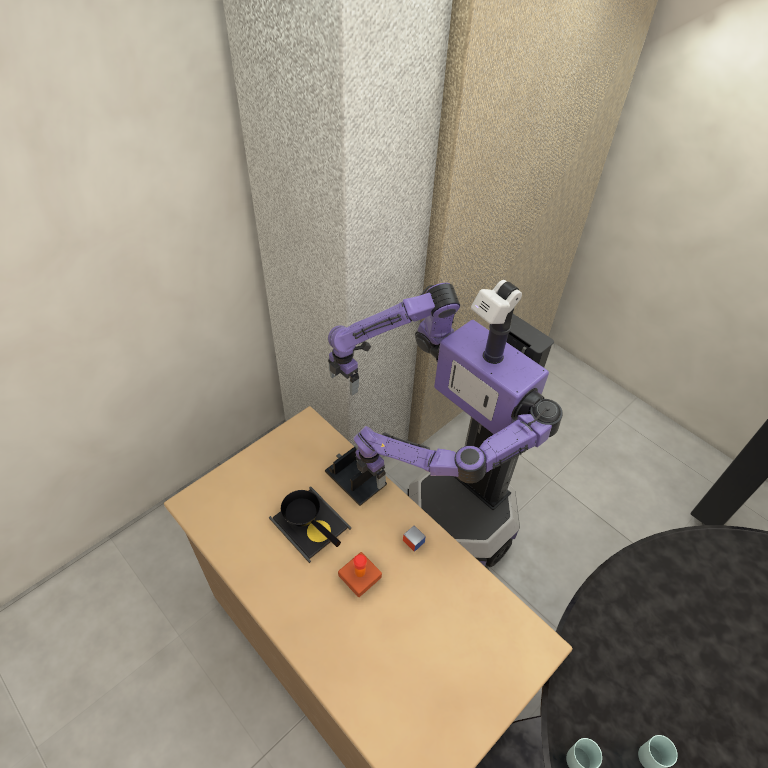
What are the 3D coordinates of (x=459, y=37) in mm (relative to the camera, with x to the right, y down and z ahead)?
(211, -969, 1712)

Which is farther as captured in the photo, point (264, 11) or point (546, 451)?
point (546, 451)

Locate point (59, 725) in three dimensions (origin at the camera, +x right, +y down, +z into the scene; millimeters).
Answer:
(-1239, 1304, 2337)

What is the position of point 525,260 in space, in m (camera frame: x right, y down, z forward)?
(0.644, -0.562, 2.784)

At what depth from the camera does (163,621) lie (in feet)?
8.54

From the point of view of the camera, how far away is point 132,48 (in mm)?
1712

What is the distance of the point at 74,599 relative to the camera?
2.65 meters

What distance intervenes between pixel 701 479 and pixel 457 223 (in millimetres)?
1988

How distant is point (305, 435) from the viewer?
2282 millimetres

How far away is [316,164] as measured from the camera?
6.019 feet

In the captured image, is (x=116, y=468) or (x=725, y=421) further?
(x=725, y=421)

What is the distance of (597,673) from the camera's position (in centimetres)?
179.5

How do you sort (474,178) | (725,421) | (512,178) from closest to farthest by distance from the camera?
(474,178) → (512,178) → (725,421)

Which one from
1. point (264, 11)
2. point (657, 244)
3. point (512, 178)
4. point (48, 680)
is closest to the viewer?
point (264, 11)

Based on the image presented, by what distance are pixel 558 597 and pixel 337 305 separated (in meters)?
1.64

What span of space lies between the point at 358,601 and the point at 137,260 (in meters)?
1.36

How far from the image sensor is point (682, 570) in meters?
2.01

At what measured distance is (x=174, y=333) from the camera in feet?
7.95

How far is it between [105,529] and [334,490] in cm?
133.6

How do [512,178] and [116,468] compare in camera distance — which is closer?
[512,178]

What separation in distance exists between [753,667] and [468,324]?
135.2 cm

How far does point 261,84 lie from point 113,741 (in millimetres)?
2386

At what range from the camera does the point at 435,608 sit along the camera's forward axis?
6.136 ft
